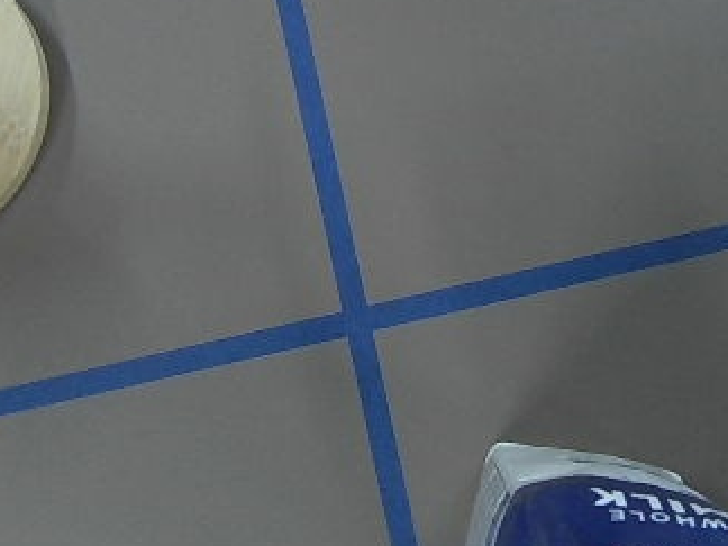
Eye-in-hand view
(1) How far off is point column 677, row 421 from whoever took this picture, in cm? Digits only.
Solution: 40.0
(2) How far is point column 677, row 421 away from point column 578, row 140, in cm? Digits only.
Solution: 11.6
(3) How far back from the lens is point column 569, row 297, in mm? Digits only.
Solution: 406
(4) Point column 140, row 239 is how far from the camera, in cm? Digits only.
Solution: 41.9
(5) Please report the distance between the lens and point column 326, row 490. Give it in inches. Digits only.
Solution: 16.0
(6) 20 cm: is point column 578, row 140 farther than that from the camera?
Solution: Yes
